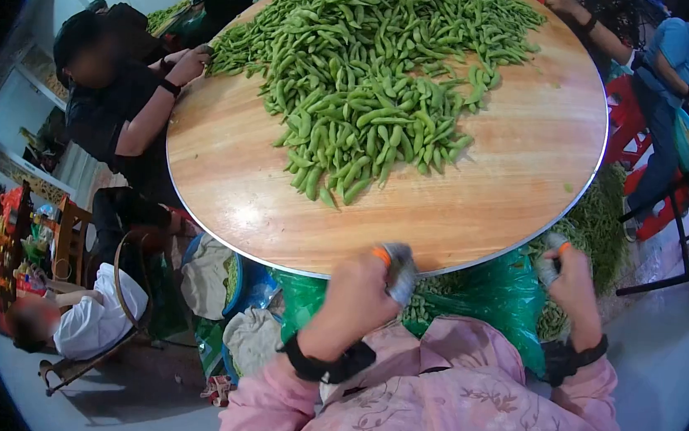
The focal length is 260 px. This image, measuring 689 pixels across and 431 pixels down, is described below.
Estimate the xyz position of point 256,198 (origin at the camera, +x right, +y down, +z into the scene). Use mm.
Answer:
(-138, -26, 384)

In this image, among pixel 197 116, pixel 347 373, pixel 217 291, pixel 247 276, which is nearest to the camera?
pixel 347 373

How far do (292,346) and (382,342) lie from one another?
0.726ft

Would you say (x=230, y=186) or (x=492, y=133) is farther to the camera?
(x=230, y=186)

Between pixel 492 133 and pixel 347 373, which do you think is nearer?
pixel 347 373

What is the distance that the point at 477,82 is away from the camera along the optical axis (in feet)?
1.132

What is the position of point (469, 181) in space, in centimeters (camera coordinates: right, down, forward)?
(16.5, -4.5, 30.9)

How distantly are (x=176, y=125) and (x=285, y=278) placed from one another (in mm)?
475

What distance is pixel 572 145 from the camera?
28.7 centimetres

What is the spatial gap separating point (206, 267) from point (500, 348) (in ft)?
3.923

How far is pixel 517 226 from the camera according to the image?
0.279 m

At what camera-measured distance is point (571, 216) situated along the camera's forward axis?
69.7cm

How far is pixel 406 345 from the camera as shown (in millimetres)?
376

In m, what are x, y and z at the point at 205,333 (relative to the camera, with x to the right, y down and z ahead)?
(-0.619, 0.520, 0.929)

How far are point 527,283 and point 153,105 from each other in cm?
98.5

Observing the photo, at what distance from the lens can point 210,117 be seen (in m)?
0.494

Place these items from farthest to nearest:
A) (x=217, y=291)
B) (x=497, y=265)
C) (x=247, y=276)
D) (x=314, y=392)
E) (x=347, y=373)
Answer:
(x=247, y=276) > (x=217, y=291) > (x=497, y=265) > (x=347, y=373) > (x=314, y=392)

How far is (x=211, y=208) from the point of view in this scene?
40.7cm

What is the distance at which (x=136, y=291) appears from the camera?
0.777 meters

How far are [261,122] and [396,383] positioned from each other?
46.9 centimetres

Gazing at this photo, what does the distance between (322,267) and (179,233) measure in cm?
142.8

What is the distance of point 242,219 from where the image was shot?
381 mm

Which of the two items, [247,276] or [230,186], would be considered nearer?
[230,186]
